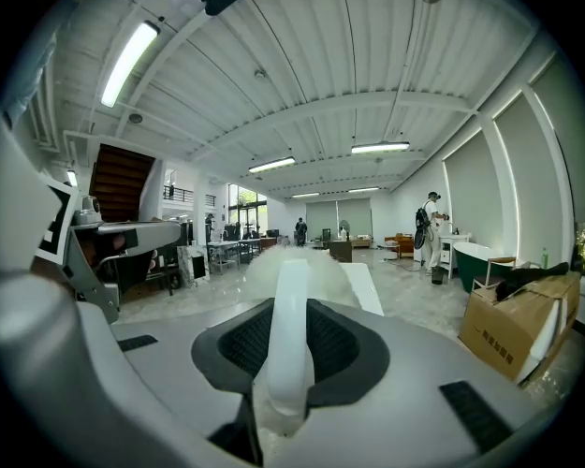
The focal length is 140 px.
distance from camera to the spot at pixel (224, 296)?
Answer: approximately 208.2 cm
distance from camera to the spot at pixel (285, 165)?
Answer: approximately 375.7 cm
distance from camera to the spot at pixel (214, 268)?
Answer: approximately 356.2 cm
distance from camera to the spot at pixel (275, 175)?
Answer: approximately 394.2 cm
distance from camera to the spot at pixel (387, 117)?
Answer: approximately 168.7 cm
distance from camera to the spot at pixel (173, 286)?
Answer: approximately 217.6 cm
